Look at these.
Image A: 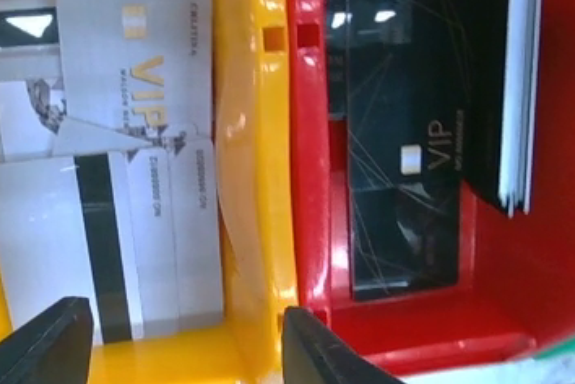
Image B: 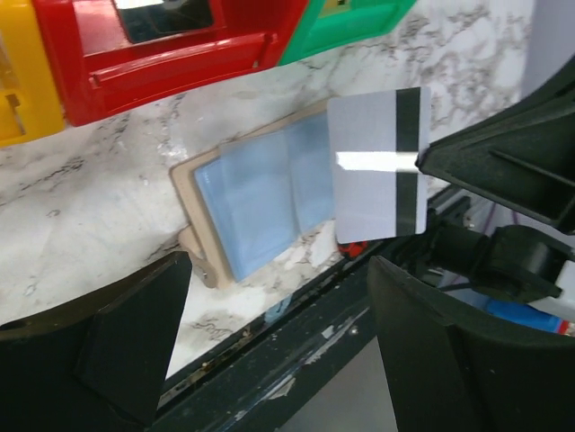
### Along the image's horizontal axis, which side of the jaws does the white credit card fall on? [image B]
right

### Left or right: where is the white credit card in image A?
left

